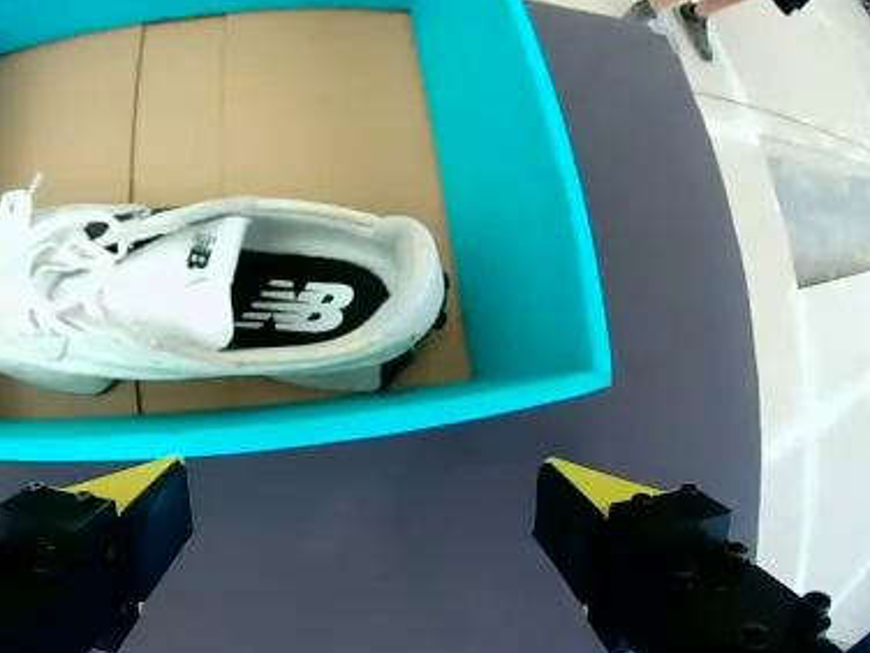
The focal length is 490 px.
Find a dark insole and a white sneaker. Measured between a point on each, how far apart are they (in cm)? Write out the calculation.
Dark insole: at (295, 299), depth ≈ 25.3 cm
White sneaker: at (79, 299), depth ≈ 18.9 cm
Difference across the image ≈ 8.9 cm
Depth difference = 25.3 - 18.9 = 6.4 cm
Distance = √(difference across the image² + depth difference²) = √(8.9² + 6.4²) = 11.0 cm
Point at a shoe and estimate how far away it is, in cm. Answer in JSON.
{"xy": [695, 26], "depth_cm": 147.4}
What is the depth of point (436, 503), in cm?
29.0
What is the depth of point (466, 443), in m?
0.300
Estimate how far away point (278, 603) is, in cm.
26.2
